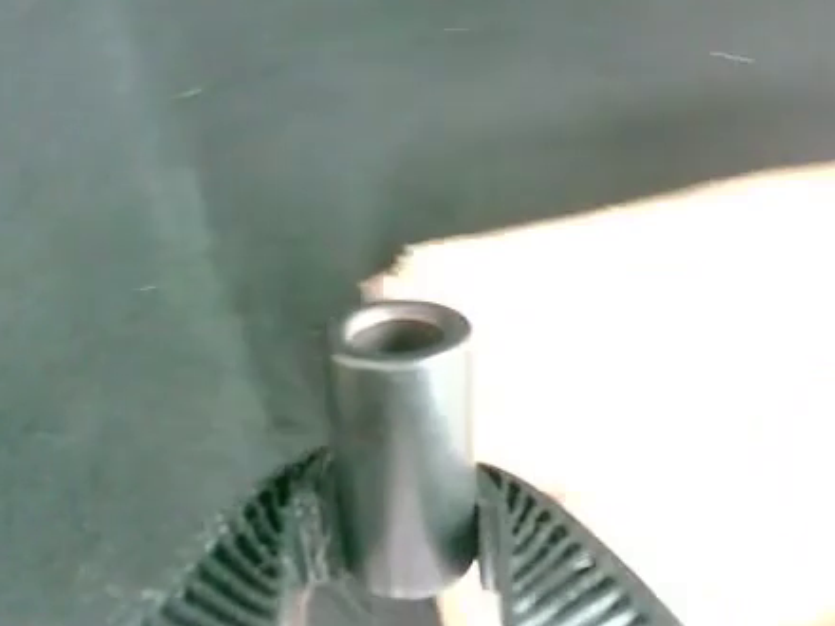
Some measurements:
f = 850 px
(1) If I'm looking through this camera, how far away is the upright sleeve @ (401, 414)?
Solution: The camera is 4.4in from the upright sleeve @ (401, 414).
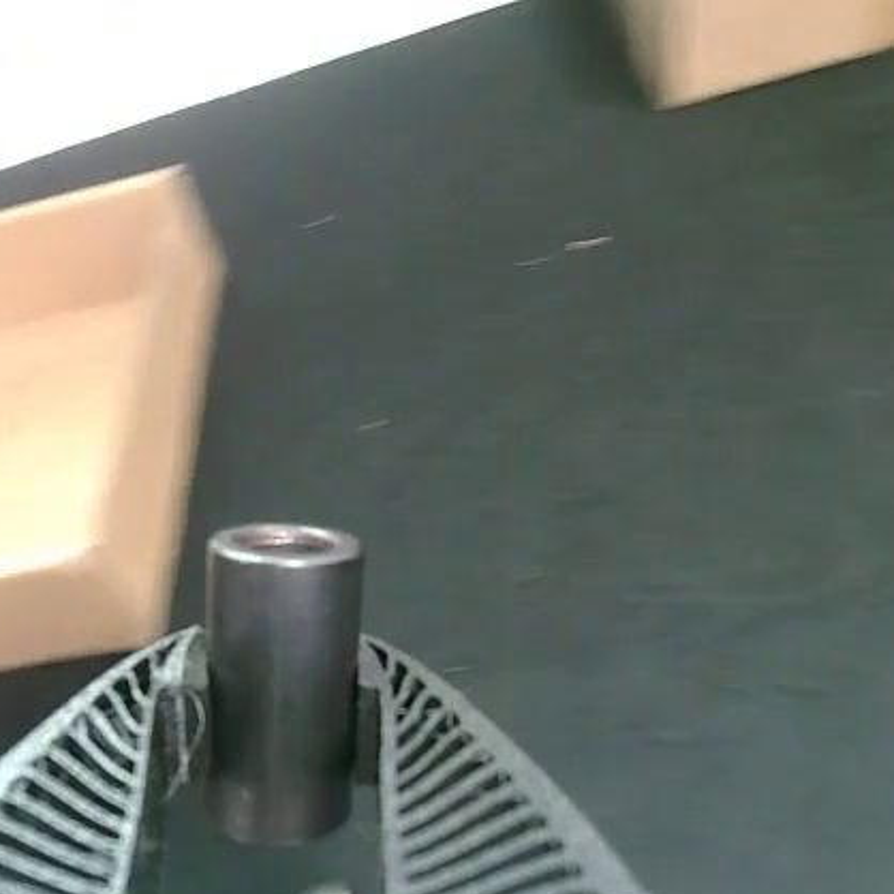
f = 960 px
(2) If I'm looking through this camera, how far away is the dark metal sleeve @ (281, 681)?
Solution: The camera is 4.6in from the dark metal sleeve @ (281, 681).
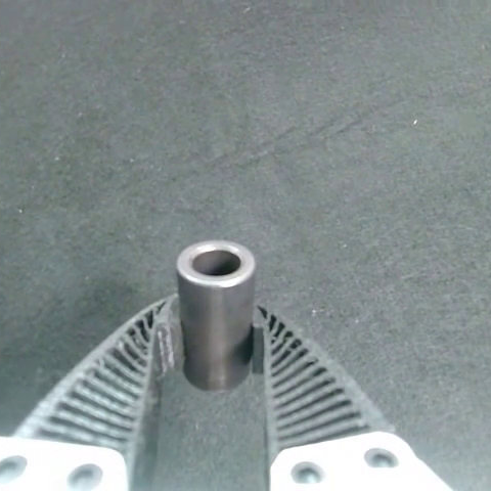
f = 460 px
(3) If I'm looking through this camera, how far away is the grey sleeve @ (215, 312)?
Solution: The camera is 4.5in from the grey sleeve @ (215, 312).
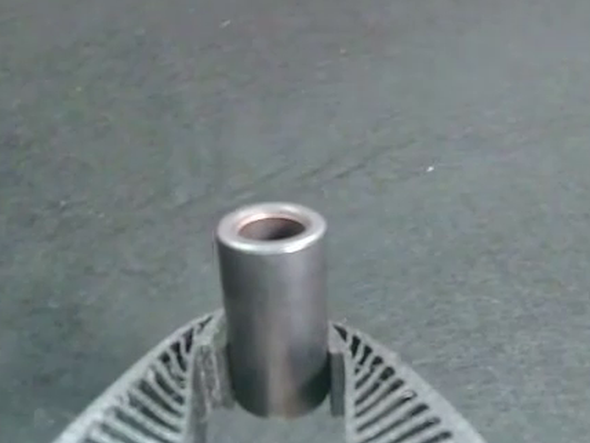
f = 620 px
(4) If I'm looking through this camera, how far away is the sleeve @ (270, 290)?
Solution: The camera is 4.3in from the sleeve @ (270, 290).
